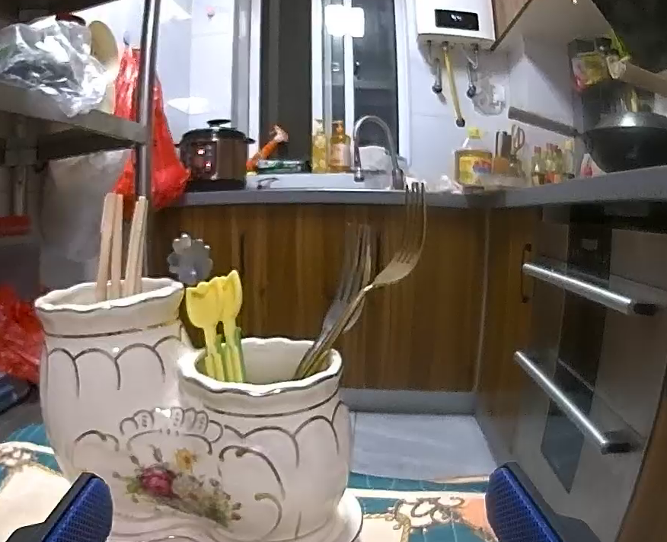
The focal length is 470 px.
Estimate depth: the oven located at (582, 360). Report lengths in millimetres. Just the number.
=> 778
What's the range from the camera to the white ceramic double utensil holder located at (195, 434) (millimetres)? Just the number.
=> 201
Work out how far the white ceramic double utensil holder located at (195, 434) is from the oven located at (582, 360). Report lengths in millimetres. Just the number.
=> 789
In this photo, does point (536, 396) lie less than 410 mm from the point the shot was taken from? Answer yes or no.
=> No.
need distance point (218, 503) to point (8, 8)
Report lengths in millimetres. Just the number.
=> 1165
